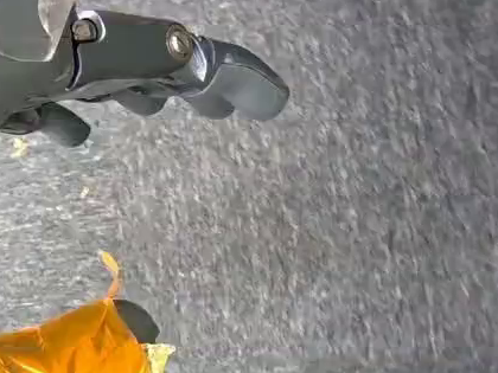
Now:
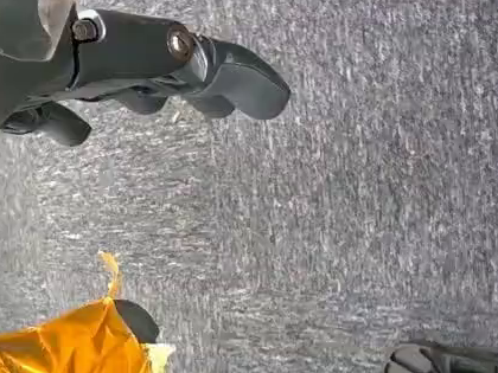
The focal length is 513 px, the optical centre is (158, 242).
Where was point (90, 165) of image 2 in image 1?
[0, 238]
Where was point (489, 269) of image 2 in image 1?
[364, 329]
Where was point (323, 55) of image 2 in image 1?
[216, 141]
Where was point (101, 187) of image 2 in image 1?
[11, 261]
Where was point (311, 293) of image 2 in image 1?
[215, 358]
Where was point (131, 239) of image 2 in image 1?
[40, 312]
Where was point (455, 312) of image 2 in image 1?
[340, 369]
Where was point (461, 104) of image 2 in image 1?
[331, 187]
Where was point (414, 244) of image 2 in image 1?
[302, 309]
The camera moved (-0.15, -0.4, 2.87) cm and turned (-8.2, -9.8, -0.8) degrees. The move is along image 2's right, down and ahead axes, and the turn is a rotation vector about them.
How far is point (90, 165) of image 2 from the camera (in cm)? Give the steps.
Match in image 1: (0, 238)
Lens distortion: small
Corrected for the turn = (0, 238) rotated by (8.2, 9.8, 0.8) degrees = (92, 164)
Parallax in x = 92 - 90 = 2 px, too small to triangulate
Estimated depth ~ 84.9 cm
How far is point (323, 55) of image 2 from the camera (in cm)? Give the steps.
Match in image 1: (216, 141)
Lens distortion: small
Corrected for the turn = (216, 141) rotated by (8.2, 9.8, 0.8) degrees = (314, 58)
Parallax in x = 314 - 323 = -9 px, too small to triangulate
Estimated depth ~ 54.5 cm
